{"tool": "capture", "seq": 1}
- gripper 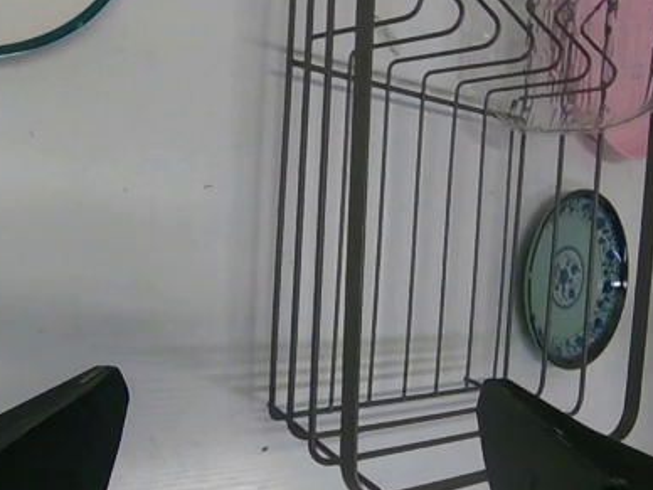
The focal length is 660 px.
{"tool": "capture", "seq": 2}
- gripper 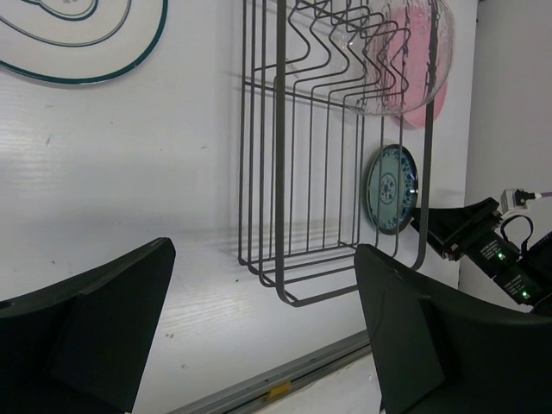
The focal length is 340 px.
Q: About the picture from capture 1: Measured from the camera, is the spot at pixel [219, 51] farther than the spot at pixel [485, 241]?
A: no
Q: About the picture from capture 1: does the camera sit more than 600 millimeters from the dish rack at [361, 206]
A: no
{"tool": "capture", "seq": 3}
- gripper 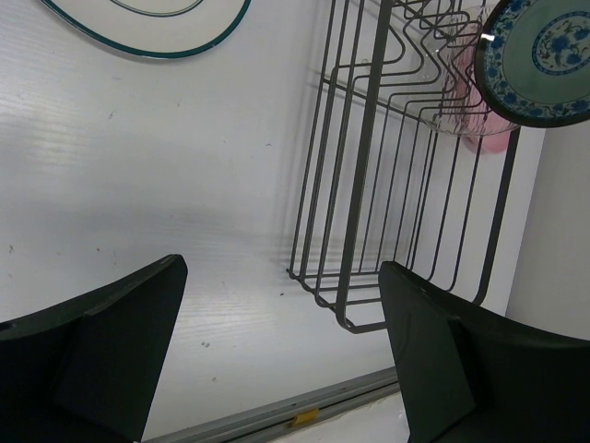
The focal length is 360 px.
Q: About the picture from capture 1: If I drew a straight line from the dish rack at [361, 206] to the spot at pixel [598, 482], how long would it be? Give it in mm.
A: Best guess: 201 millimeters.
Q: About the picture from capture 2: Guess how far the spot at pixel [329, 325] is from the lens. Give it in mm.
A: It's about 504 millimeters away.
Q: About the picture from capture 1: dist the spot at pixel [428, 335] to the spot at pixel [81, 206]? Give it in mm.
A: Close to 250 millimeters.
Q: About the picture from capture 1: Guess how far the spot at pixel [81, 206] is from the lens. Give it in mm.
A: It's about 312 millimeters away.
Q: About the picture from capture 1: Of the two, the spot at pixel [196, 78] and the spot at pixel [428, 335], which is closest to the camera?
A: Closer: the spot at pixel [196, 78]
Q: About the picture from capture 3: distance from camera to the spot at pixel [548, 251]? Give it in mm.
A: Maybe 789 millimeters.
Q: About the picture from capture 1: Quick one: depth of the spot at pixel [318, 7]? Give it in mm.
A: Looks like 393 millimeters.
